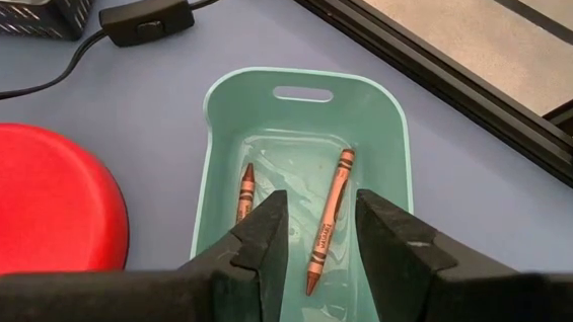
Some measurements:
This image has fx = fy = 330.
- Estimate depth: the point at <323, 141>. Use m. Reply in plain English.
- The photo places the point at <323, 141> at a depth of 0.221 metres.
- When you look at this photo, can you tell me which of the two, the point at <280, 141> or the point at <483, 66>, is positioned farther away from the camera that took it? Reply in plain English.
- Ranking the point at <280, 141> and the point at <483, 66> by depth, the farther comes out as the point at <483, 66>.
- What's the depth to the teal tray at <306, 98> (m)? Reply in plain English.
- Measured from the camera, the teal tray at <306, 98> is 0.200 metres away.
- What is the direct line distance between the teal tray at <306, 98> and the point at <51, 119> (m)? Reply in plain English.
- Between the teal tray at <306, 98> and the point at <51, 119>, the distance is 0.174 metres.
